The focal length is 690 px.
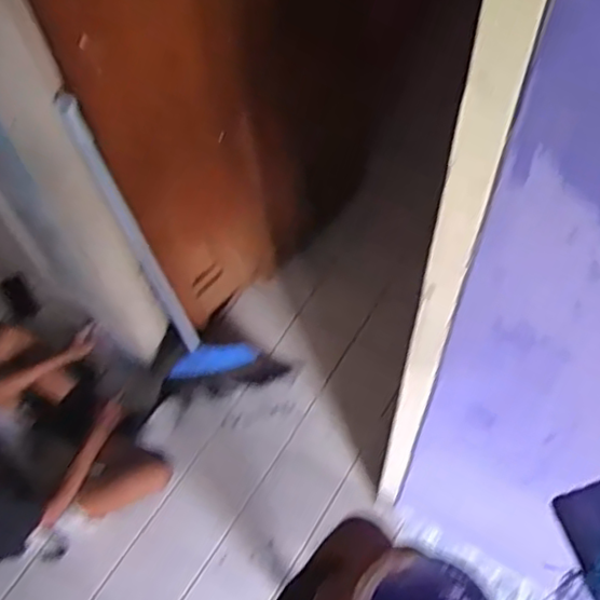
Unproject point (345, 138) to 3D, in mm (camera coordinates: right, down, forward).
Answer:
(137, -466, 2045)

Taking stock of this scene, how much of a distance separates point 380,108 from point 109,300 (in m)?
0.96

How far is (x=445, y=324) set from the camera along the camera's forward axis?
97.9 cm

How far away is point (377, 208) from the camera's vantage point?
7.186 feet

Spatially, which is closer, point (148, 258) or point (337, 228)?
point (148, 258)

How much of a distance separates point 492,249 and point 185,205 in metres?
1.23

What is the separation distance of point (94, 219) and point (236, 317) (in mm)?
579

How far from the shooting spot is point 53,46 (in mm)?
1281

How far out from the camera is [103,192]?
1700 mm

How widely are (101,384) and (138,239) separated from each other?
21.86 inches

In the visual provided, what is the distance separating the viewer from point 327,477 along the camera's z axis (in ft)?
6.63

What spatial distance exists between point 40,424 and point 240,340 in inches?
26.09

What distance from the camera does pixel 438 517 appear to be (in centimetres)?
189.4

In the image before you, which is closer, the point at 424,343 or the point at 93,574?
the point at 424,343

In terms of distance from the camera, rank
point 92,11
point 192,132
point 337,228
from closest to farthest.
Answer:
point 92,11 → point 192,132 → point 337,228

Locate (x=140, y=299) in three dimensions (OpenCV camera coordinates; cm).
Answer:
(-46.2, 0.5, 204.8)

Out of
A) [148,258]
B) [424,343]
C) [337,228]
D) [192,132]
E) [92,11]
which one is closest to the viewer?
[424,343]

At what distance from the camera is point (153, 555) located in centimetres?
202.5

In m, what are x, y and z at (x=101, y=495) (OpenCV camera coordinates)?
(-0.553, 0.555, 1.934)

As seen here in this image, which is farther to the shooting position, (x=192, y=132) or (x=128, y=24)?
(x=192, y=132)

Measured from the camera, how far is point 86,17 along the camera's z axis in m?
1.28

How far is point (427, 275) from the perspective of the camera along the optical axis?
912mm

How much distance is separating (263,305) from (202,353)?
24.7 centimetres
